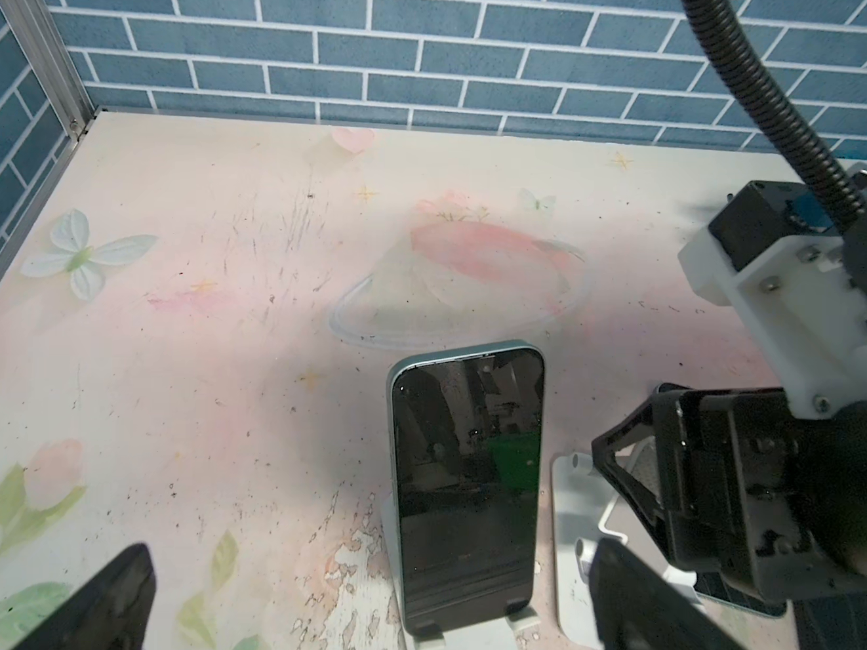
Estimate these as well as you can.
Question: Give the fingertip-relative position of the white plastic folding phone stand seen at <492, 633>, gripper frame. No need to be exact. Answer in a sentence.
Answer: The fingertips will meet the white plastic folding phone stand seen at <492, 633> after a gripper-frame move of 69mm to the right, 165mm down and 76mm forward.

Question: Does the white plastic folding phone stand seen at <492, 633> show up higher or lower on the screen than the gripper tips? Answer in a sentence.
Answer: The white plastic folding phone stand seen at <492, 633> is lower in the picture.

